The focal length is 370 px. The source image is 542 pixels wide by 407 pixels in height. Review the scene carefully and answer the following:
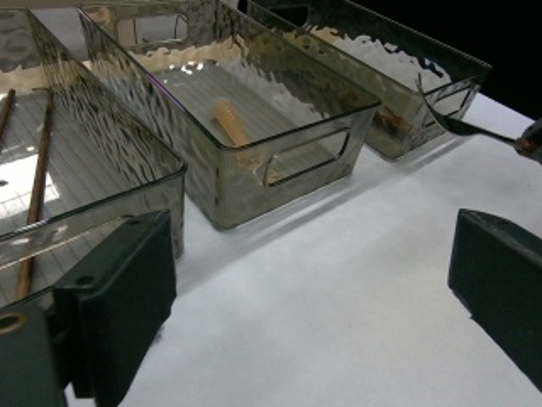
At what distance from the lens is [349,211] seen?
12.18 inches

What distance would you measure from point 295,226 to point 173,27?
28.7 centimetres

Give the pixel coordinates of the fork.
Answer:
(468, 128)

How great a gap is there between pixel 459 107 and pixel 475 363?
285 mm

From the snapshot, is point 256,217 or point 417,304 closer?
point 417,304

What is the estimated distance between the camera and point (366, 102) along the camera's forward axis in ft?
1.01

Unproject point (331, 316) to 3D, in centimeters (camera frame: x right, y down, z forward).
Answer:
(3.9, 7.2, 23.5)

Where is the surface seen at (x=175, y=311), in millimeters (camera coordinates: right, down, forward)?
(-57, 65, 224)

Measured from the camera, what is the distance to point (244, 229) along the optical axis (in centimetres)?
27.8

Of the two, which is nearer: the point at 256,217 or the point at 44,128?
the point at 256,217

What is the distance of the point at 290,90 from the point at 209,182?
175mm

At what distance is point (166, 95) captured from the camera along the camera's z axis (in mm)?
256

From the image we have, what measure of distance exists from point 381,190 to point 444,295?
0.11 meters

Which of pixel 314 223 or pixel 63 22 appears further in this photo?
pixel 63 22

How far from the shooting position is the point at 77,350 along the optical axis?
0.07 meters

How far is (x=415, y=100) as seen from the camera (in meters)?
0.32

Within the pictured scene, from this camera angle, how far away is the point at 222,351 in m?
0.21

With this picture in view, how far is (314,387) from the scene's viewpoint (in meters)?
0.20
